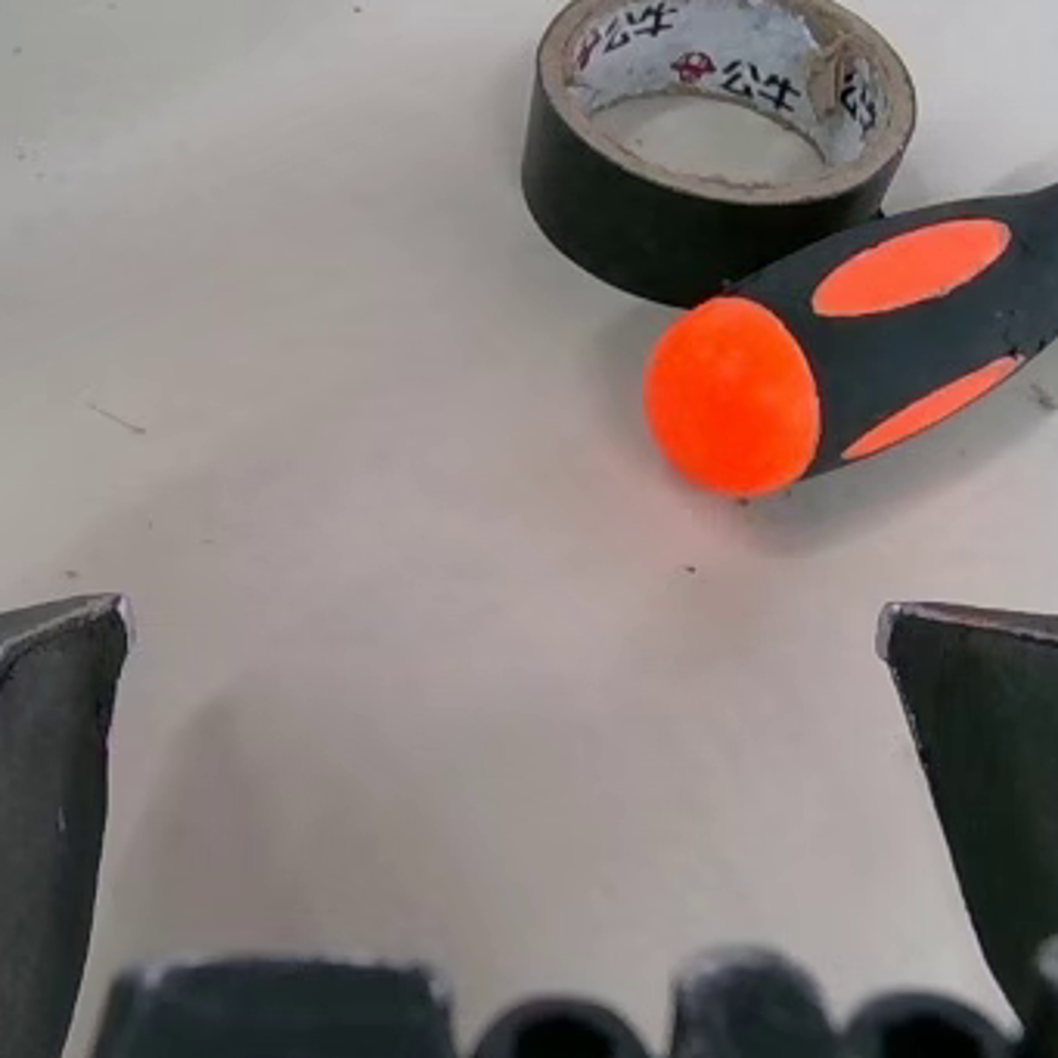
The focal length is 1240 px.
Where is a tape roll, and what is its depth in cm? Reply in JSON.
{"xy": [674, 32], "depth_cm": 18.0}
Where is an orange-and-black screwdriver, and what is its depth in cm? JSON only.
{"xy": [895, 321], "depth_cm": 13.2}
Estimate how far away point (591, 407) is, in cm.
15.8
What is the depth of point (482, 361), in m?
0.160
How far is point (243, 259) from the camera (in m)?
0.166
